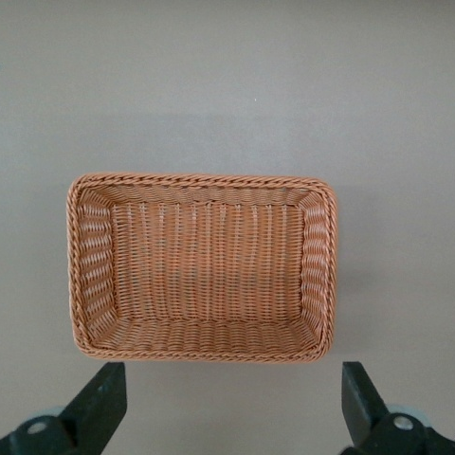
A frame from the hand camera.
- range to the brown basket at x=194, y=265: 526mm
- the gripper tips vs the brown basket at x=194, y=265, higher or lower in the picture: lower
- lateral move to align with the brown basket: 81mm left
